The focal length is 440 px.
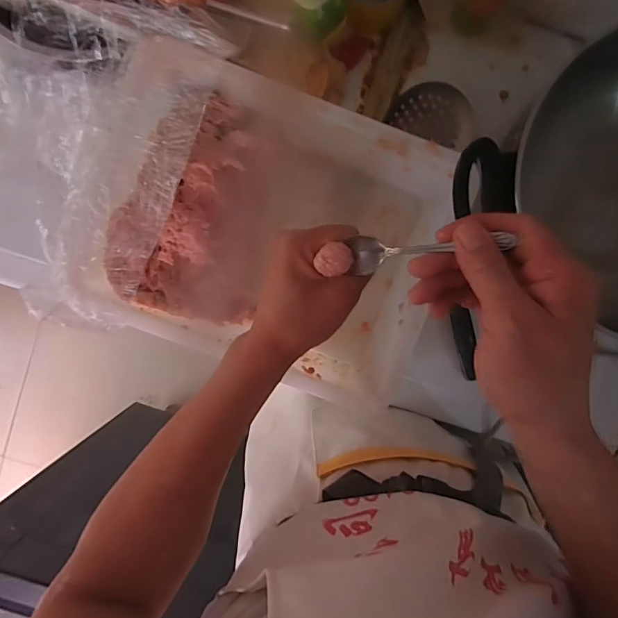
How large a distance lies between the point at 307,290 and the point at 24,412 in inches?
61.93

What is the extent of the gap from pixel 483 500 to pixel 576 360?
0.791 feet

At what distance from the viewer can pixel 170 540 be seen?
1.122ft

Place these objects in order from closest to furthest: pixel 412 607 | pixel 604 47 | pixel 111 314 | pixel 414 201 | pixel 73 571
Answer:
pixel 412 607 < pixel 73 571 < pixel 604 47 < pixel 111 314 < pixel 414 201

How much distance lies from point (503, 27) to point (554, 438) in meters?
0.555

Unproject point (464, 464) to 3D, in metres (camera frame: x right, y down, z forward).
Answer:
(0.162, 0.162, 0.460)

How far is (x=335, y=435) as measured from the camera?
52.0 centimetres

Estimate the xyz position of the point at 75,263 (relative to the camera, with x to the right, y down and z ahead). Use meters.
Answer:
(-0.237, -0.046, 0.447)

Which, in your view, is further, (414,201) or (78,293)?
(414,201)

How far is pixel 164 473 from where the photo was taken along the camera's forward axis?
342mm

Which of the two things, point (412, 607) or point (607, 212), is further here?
point (607, 212)

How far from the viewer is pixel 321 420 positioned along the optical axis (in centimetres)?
57.0

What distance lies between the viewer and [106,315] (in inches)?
17.86

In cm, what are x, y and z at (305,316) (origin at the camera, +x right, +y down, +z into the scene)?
(-0.3, 0.6, 33.0)

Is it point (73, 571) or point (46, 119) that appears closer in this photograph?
point (73, 571)

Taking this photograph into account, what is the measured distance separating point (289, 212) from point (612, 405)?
52.8 cm

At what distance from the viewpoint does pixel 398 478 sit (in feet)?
1.385

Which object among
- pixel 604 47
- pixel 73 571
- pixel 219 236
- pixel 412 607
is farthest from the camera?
pixel 219 236

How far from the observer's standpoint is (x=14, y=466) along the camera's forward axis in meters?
1.518

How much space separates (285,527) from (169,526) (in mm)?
103

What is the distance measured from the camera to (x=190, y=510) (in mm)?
349

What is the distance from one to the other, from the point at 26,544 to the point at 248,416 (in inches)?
23.06

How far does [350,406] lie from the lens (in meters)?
0.459
